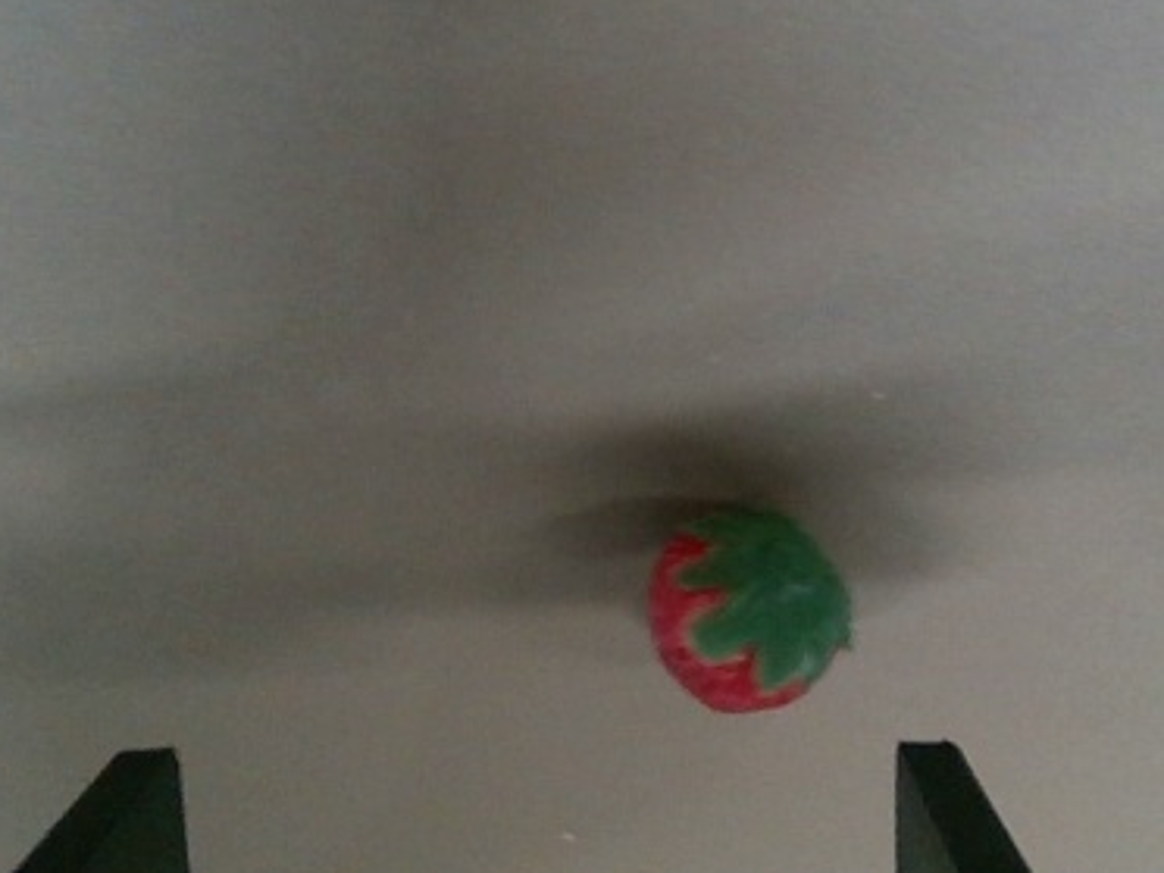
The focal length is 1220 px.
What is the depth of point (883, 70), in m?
0.168
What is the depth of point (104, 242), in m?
0.182
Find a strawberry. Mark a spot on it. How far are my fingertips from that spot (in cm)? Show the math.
Where the fingertips would meet: at (541, 761), depth ≈ 16.4 cm
Strawberry: at (749, 605), depth ≈ 18.7 cm
Ahead = object depth - fingertip depth = 18.7 - 16.4 = 2.3 cm
Right of the fingertips ≈ 3.1 cm
Down from the fingertips ≈ -1.6 cm
Distance = √(ahead² + right² + down²) = √(2.3² + 3.1² + (-1.6)²) = 4.2 cm
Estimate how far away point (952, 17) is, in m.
0.165
